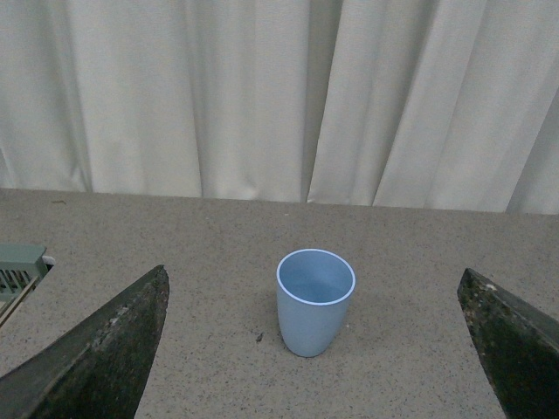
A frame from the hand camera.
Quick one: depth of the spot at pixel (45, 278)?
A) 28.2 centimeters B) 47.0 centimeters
B) 47.0 centimeters
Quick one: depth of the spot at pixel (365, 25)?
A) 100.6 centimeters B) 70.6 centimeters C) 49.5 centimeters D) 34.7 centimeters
C) 49.5 centimeters
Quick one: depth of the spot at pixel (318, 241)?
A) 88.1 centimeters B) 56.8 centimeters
B) 56.8 centimeters
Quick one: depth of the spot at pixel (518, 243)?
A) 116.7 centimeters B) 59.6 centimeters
B) 59.6 centimeters
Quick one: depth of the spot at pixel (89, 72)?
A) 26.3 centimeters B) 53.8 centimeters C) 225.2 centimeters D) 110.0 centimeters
B) 53.8 centimeters
